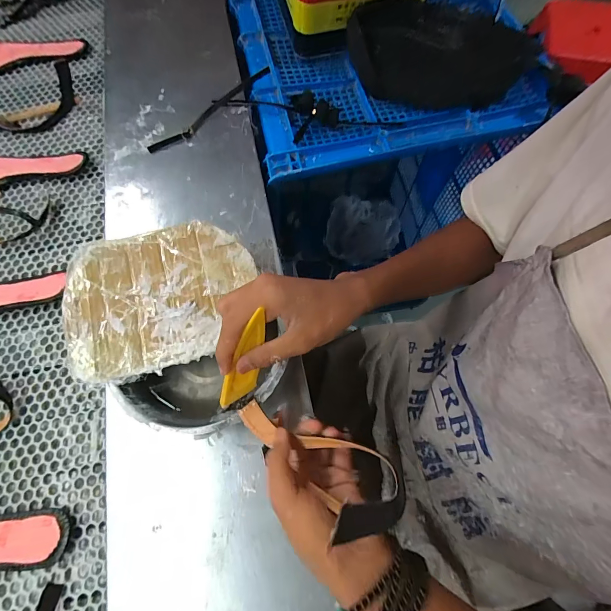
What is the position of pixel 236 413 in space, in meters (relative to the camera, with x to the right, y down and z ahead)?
(-0.070, 0.109, 0.334)

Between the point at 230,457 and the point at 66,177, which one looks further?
the point at 66,177

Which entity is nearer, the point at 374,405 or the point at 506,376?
the point at 506,376

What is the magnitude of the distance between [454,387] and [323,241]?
1137 mm

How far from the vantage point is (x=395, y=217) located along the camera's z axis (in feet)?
4.313

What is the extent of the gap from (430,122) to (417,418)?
0.475 meters

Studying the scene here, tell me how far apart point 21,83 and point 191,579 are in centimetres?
87.8

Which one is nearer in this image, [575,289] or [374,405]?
[575,289]

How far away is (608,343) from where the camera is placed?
20.3 centimetres

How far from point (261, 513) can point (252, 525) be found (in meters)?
0.014

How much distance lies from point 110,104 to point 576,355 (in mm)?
734

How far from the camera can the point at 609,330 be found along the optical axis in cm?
20.1

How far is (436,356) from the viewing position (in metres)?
0.446

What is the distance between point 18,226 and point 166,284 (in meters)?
0.342

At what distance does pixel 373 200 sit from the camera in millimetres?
1303

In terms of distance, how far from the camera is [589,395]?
0.695 ft

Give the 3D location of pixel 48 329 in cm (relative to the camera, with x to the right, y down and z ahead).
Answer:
(-36.1, 3.4, 46.0)

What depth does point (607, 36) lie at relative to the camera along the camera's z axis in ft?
3.510

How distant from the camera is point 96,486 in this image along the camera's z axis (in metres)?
0.389

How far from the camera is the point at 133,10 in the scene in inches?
26.38

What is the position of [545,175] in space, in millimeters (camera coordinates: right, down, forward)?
(205, -111, 296)

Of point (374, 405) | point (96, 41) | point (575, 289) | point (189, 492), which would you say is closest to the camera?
point (575, 289)

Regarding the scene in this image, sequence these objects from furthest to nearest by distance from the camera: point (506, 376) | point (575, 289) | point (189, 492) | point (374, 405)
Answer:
point (374, 405) → point (189, 492) → point (506, 376) → point (575, 289)
